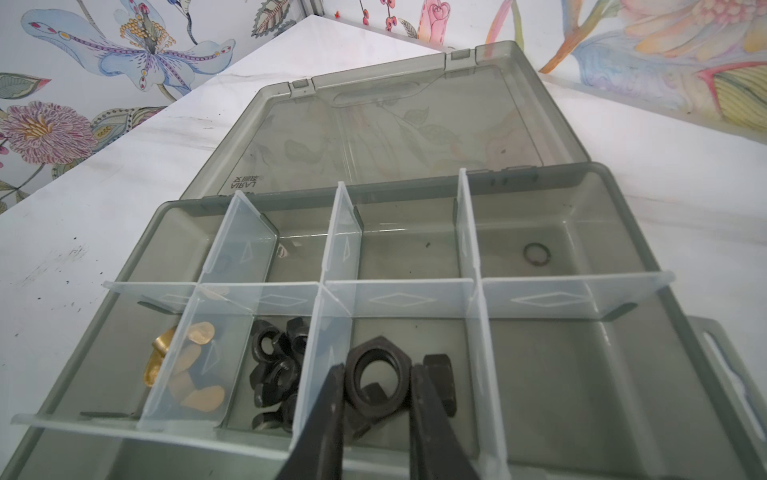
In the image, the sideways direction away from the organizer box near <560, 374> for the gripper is left.
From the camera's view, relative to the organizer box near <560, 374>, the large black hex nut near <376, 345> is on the left.
